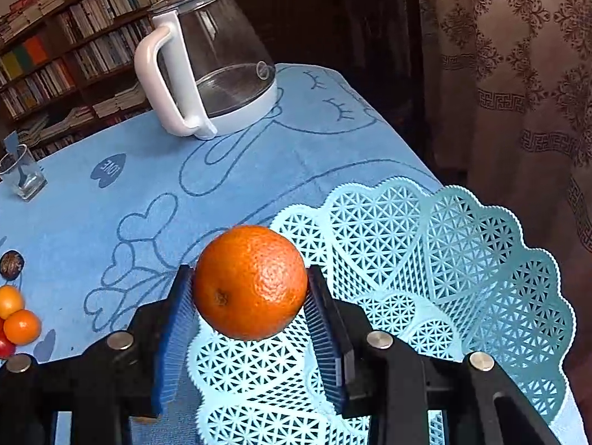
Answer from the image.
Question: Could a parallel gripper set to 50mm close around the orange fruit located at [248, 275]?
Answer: Yes

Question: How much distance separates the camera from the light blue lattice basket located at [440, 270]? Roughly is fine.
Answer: 205mm

